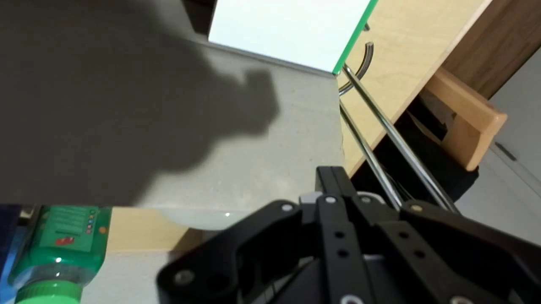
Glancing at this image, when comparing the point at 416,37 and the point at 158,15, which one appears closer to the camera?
the point at 158,15

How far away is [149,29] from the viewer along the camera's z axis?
241mm

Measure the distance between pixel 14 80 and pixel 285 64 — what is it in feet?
0.66

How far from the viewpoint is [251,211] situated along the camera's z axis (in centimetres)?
23.0

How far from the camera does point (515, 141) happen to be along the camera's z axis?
167.5cm

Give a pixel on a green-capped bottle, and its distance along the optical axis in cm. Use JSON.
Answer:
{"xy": [63, 249], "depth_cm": 33.2}

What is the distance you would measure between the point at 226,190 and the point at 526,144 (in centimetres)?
196.0

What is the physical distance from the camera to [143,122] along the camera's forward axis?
0.21 metres

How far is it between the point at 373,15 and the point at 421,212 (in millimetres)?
343

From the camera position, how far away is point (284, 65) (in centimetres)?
28.9

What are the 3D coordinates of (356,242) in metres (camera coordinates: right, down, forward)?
(0.026, 0.027, 0.095)

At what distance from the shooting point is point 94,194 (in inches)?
7.50

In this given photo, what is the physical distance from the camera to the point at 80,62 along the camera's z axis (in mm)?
209

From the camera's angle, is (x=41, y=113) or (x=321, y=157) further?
(x=321, y=157)

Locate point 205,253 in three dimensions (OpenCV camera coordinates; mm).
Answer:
(-20, 31, 95)

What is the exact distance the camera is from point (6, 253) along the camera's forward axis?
0.868 feet

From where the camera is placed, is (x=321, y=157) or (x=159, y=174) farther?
(x=321, y=157)

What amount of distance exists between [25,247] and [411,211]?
377 mm
